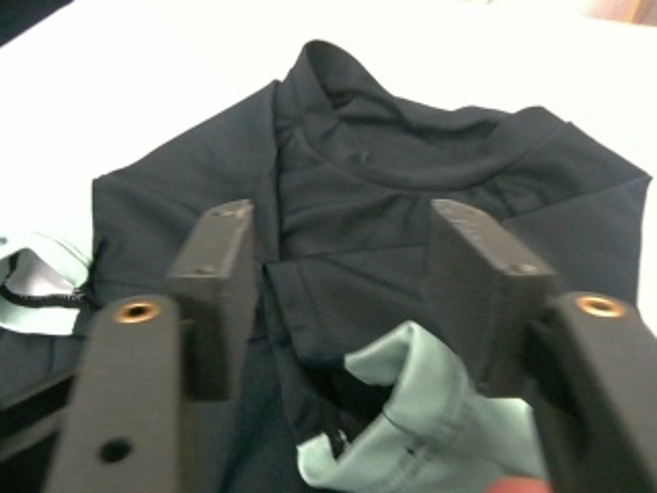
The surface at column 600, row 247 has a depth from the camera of 0.181 m.
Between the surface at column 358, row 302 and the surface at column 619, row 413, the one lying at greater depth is the surface at column 358, row 302.
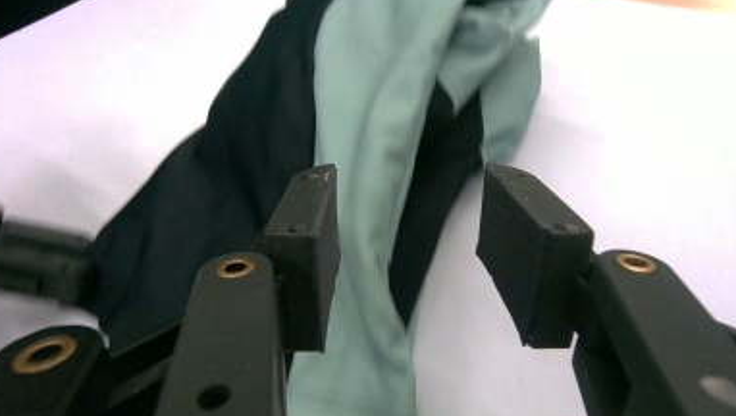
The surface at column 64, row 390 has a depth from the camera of 0.051 m.
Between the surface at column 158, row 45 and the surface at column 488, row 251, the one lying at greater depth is the surface at column 158, row 45.
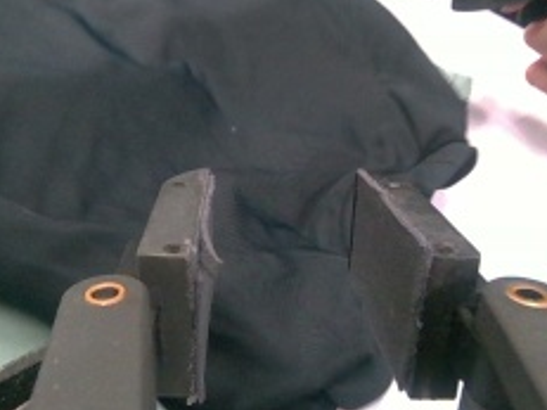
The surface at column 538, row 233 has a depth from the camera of 0.267 m.
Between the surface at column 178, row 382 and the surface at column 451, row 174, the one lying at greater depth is the surface at column 451, row 174.
